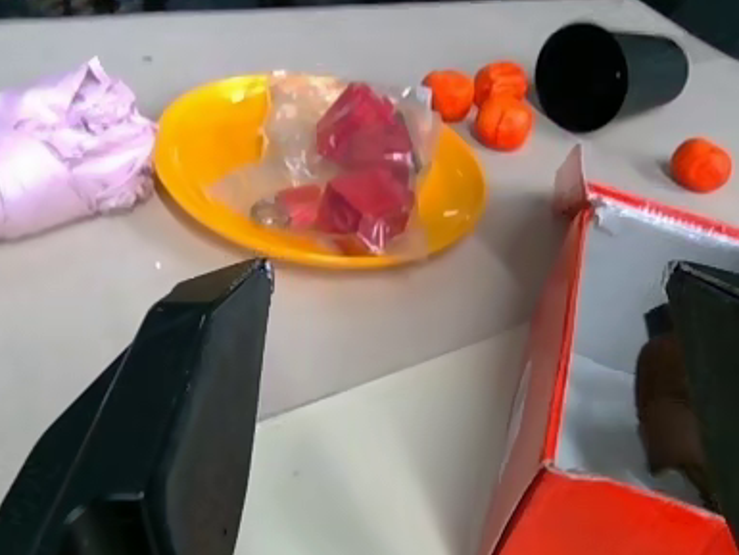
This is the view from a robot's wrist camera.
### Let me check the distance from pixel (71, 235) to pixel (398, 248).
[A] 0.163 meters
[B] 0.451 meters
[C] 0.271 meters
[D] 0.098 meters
A

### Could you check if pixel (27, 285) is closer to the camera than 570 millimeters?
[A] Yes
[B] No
A

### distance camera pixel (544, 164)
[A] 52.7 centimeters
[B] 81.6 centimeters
A

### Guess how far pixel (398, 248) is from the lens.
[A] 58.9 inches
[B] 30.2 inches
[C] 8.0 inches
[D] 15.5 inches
D

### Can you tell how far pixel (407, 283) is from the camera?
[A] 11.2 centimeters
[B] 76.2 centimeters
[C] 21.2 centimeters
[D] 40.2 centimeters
D

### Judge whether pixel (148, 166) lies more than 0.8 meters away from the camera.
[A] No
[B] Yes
A

